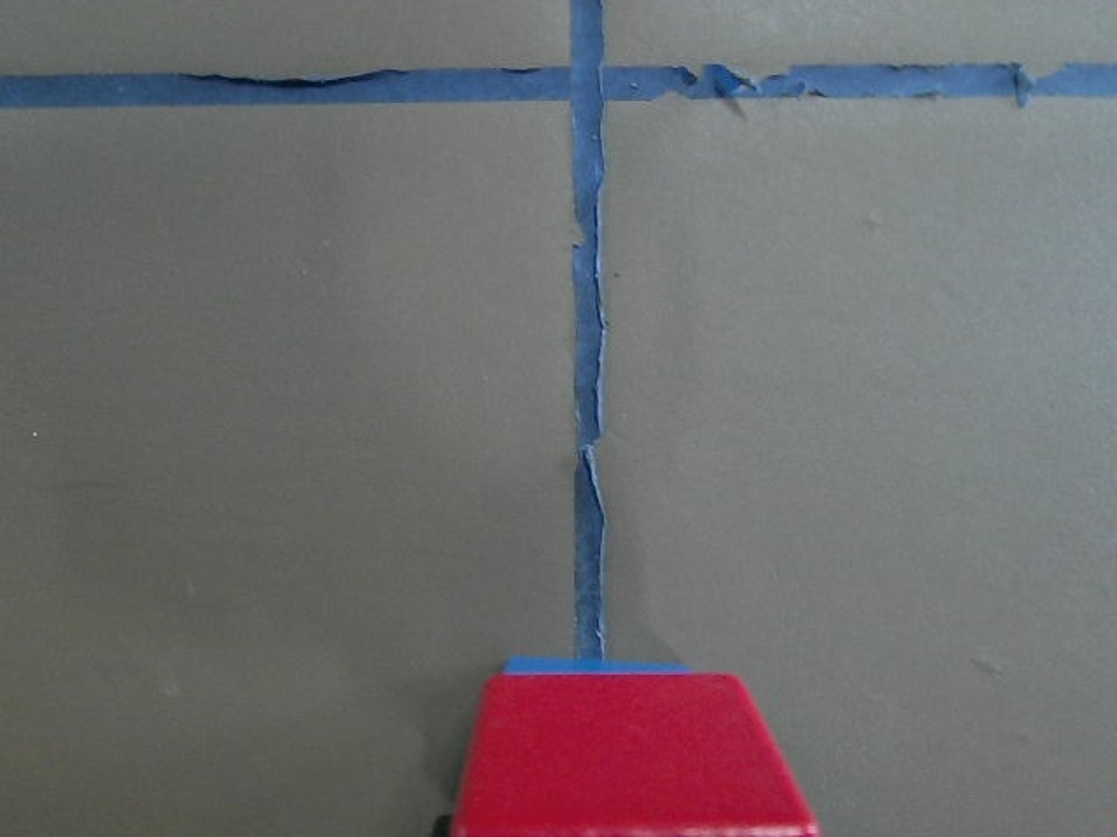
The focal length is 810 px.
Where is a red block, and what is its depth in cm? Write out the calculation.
Pixel: (552, 733)
Edges: (470, 755), (781, 755)
Apparent size = 781 - 470 = 311 px
Real size ≈ 5.8 cm
Distance from the camera = focal length × real size / apparent size = 810 × 5.8 / 311 = 15.1 cm
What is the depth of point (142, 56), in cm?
23.6
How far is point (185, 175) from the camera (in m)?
0.233
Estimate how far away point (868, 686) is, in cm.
22.1
